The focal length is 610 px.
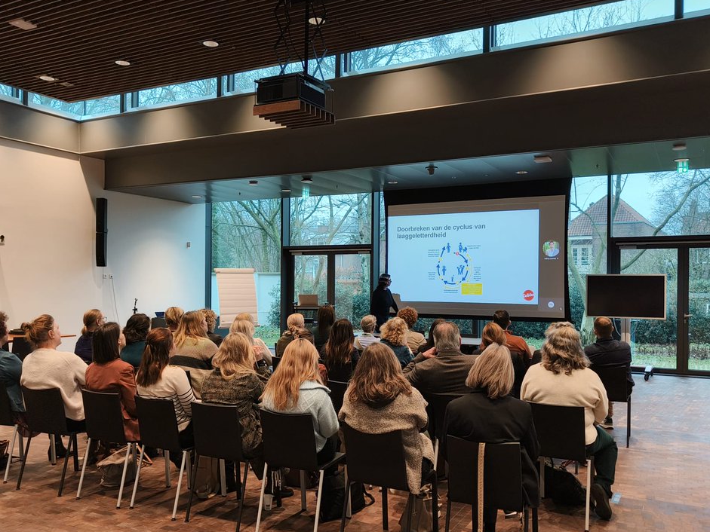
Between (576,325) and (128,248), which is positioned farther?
(128,248)

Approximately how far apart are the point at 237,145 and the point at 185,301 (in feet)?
15.4

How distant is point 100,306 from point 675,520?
10.6 meters

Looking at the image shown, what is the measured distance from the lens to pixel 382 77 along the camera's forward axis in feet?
26.9

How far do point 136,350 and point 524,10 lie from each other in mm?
4777

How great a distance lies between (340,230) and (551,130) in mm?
5669

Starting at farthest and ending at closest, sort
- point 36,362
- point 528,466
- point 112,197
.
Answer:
point 112,197 → point 36,362 → point 528,466

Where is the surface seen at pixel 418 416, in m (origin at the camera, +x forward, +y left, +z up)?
(3.25, -0.34, -0.81)

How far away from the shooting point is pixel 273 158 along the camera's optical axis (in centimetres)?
997

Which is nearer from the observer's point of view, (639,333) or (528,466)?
(528,466)

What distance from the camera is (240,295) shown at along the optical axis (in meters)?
12.8

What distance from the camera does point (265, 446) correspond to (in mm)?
3634

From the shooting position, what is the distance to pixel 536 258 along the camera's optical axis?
9.80 metres

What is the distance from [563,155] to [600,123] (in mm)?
804

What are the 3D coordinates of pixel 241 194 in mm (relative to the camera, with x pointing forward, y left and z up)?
(12467, 2292, 1441)

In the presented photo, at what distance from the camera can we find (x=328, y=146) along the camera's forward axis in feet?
31.0

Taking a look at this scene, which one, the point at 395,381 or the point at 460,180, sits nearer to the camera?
the point at 395,381

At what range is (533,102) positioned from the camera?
295 inches

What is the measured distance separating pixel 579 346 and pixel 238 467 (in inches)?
94.7

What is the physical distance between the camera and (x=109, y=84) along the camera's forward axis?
8555mm

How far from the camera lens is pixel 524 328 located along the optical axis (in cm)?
1074

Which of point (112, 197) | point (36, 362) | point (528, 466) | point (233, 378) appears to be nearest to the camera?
point (528, 466)

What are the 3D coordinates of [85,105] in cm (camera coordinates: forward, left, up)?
(1143, 495, 294)
